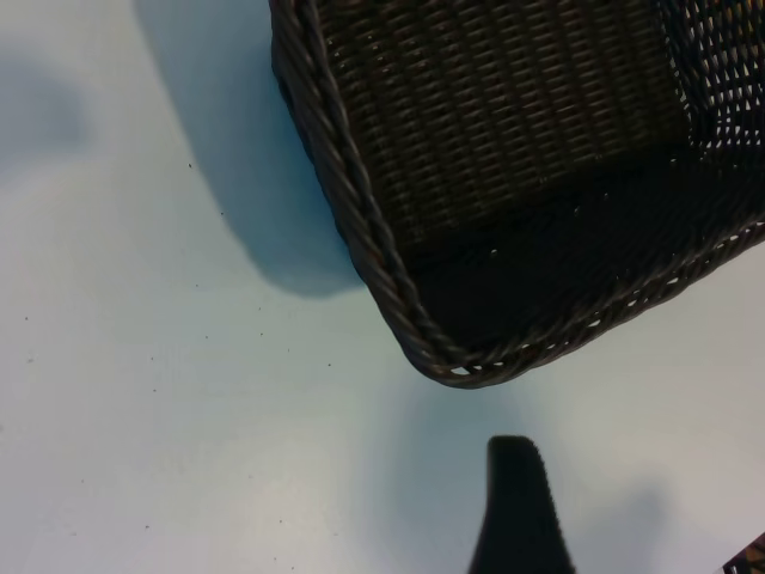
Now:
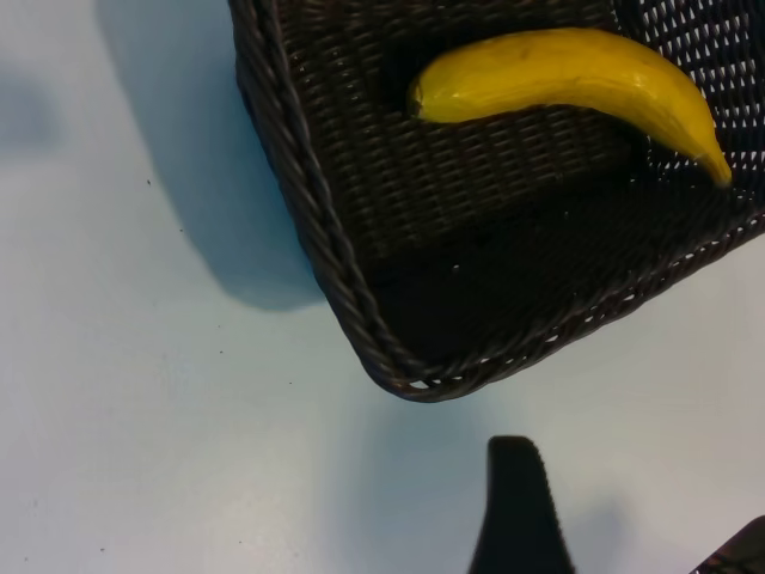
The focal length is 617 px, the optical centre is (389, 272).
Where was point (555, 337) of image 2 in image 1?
[597, 322]
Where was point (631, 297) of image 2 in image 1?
[675, 280]
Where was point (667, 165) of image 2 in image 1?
[709, 144]
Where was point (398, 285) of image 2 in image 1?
[435, 270]
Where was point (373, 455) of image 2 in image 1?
[411, 438]
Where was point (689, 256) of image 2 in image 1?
[733, 238]
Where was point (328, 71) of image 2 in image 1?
[363, 55]
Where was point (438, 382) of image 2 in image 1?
[479, 368]
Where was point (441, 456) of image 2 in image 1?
[479, 439]
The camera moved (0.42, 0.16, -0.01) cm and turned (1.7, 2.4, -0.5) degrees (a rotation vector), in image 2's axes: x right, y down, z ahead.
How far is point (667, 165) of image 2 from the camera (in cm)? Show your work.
Match in image 1: (709, 144)
Lens distortion: small
Without the rotation = (709, 144) rotated by (-1.7, -2.4, 0.5) degrees = (676, 168)
Parallax in x = 676 - 667 = 9 px, too small to triangulate
Estimated depth ≈ 28.7 cm
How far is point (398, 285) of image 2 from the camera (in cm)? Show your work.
Match in image 1: (435, 270)
Lens distortion: small
Without the rotation = (435, 270) rotated by (-1.7, -2.4, 0.5) degrees = (409, 289)
Parallax in x = 409 - 398 = 11 px
Pixels from centre = 409 - 389 = 20 px
Depth = (focal length * move right - pixels from centre * move ahead) / parallax = (617 * 0.42 - 20 * (-0.01)) / 11 = (259.14 - (-0.2)) / 11 = 259.34 / 11 = 23.6 cm
